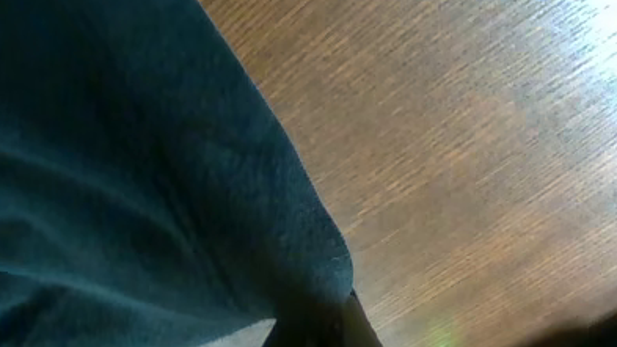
What's the depth to the spot at (x=587, y=27)?
=> About 17.2 cm.
Estimate depth: the spot at (x=40, y=167).
=> About 19.3 cm.
depth from camera for the spot at (x=368, y=5)
=> About 17.0 cm.
From this vantage point, how far off is the spot at (x=306, y=151)?
=> About 20.3 cm.
Which is nearer to us in this shot, the spot at (x=124, y=192) or the spot at (x=36, y=280)?
=> The spot at (x=124, y=192).
